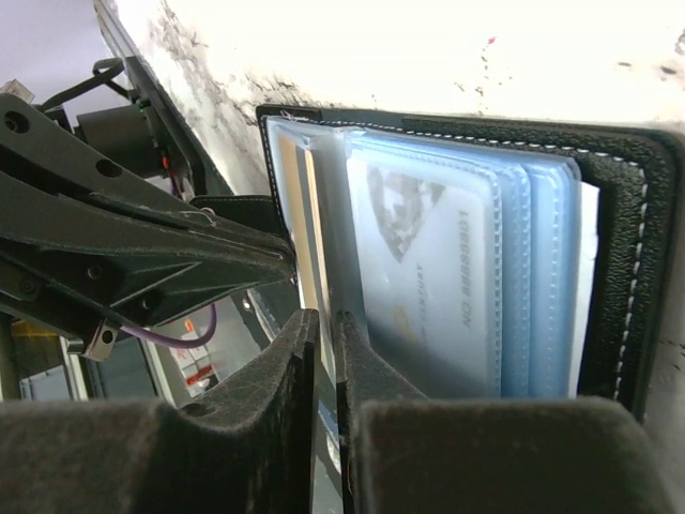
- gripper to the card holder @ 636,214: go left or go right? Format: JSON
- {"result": "right"}
